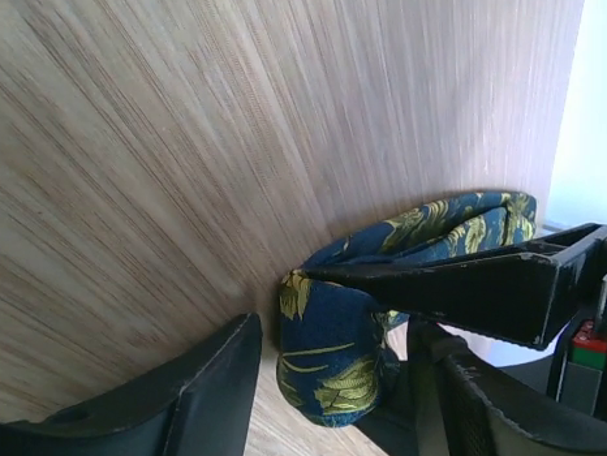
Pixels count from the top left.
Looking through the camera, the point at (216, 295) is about 13cm away.
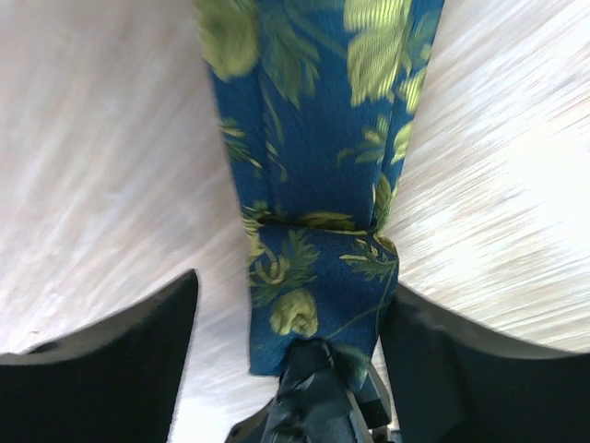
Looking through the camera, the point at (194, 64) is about 10cm away.
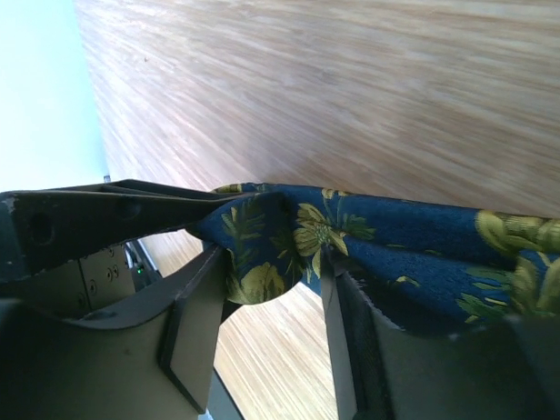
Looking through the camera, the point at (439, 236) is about 10cm away.
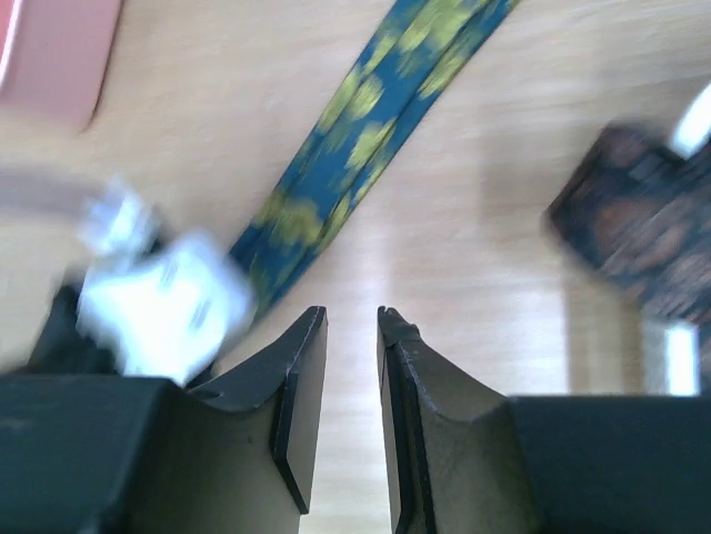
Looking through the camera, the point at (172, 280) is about 17cm away.
